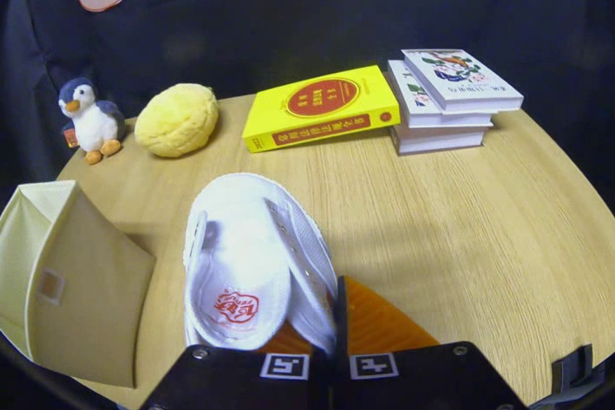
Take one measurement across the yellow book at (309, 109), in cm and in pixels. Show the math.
Real size ≈ 24.5 cm
Opposite edges: (246, 122), (392, 93)
Size in the image = √((392 − 246)² + (122 − 93)²) = 149 px
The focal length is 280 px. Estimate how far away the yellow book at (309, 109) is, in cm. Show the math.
Distance from the camera = focal length × real size / size in the image = 280 × 24.5 / 149 = 46.0 cm
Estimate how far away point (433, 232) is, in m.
0.315
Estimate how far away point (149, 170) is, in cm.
44.6
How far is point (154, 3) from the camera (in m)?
0.497
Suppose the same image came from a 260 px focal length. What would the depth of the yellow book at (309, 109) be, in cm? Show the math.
Distance from the camera = focal length × real size / size in the image = 260 × 24.5 / 149 = 42.8 cm
